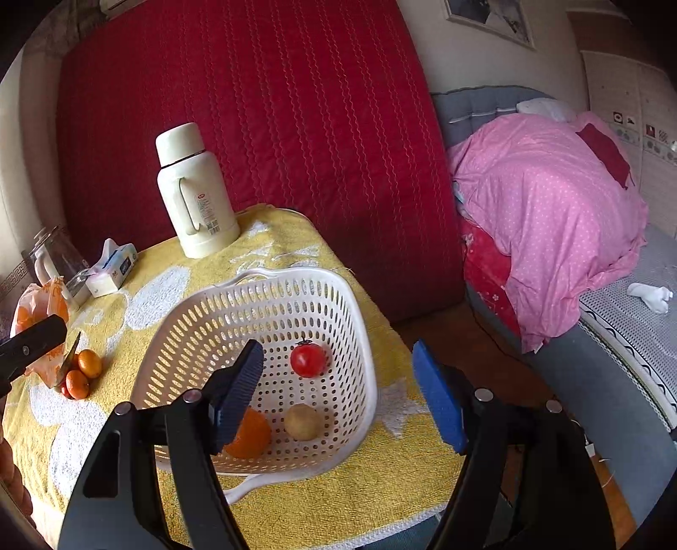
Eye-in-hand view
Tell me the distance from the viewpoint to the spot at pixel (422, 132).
About 92.0 cm.
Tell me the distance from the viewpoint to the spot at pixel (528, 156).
About 71.0 cm.
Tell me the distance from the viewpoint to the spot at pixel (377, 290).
About 108.7 cm.
